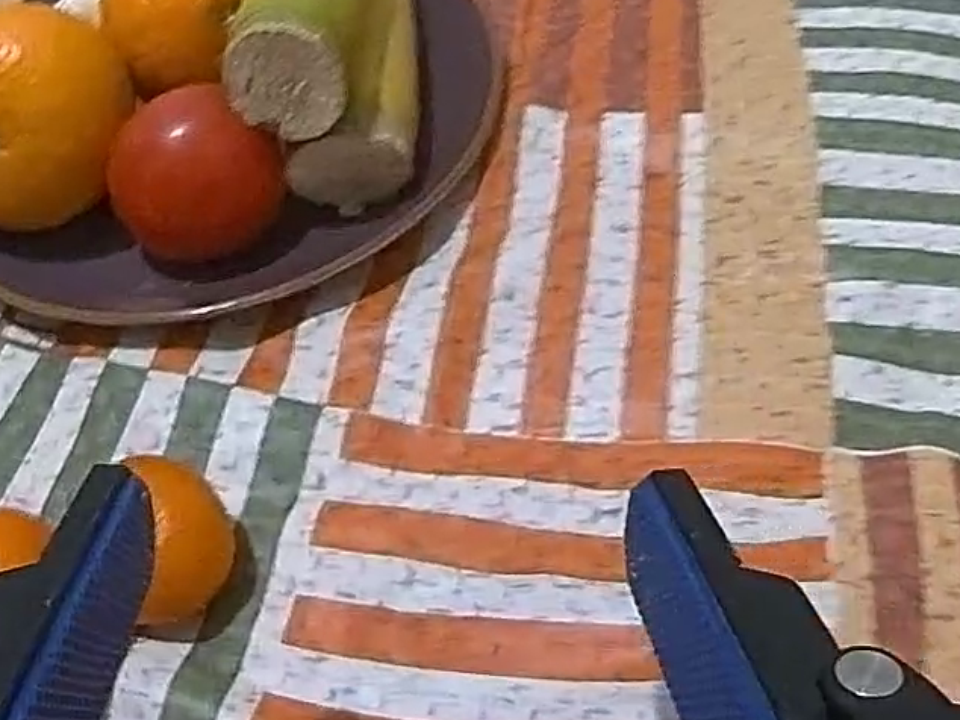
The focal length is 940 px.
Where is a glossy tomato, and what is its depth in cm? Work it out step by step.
Location: (196, 182)
Edge pixels: (131, 116), (254, 239)
Size in the image = sqrt((254 - 131)^2 + (239 - 116)^2) = 174 px
Actual size: about 4.7 cm
Distance from the camera = focal length * actual size / size in the image = 940 * 4.7 / 174 = 25.4 cm
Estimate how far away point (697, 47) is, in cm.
29.2
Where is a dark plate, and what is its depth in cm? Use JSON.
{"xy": [77, 272], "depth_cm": 26.2}
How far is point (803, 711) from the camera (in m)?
0.071
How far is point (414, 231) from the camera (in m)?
0.262
